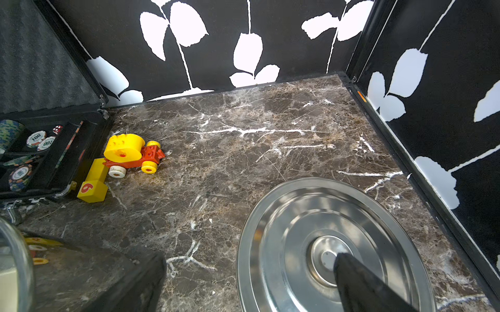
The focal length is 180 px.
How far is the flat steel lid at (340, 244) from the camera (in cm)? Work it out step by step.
True size ≈ 26.5 cm
Opposite edges: (238, 244), (414, 244)
Size in pixels = 414 - 238 = 176 px
Depth = focal length * true size / size in pixels = 180 * 26.5 / 176 = 27.1 cm
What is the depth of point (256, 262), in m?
0.261
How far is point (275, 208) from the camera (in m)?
0.301
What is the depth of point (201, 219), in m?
0.303
